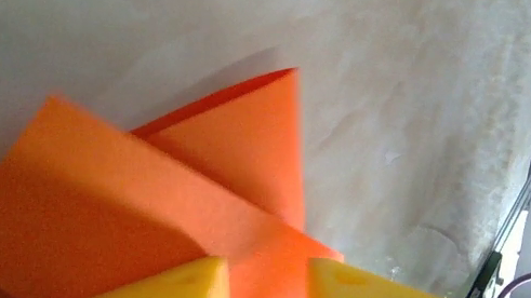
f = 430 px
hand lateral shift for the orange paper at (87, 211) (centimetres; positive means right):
-3
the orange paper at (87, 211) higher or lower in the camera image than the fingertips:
higher
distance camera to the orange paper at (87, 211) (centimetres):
7
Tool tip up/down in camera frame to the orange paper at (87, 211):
up
